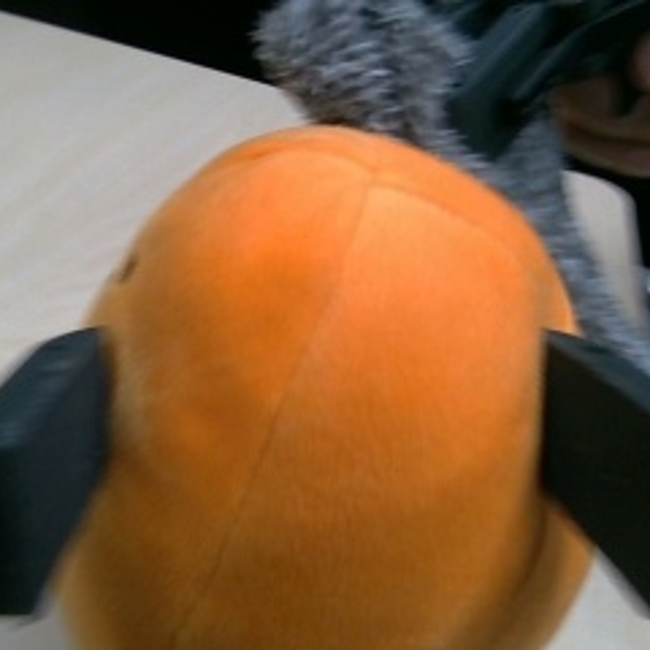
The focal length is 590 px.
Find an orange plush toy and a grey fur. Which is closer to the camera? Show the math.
Orange plush toy: pixel (323, 515), depth ≈ 7.5 cm
Grey fur: pixel (369, 60), depth ≈ 12.2 cm
Compare the depths: 7.5 < 12.2
Answer: orange plush toy
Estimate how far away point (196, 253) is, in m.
0.083
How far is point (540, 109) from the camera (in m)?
0.134
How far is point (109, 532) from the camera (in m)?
0.084
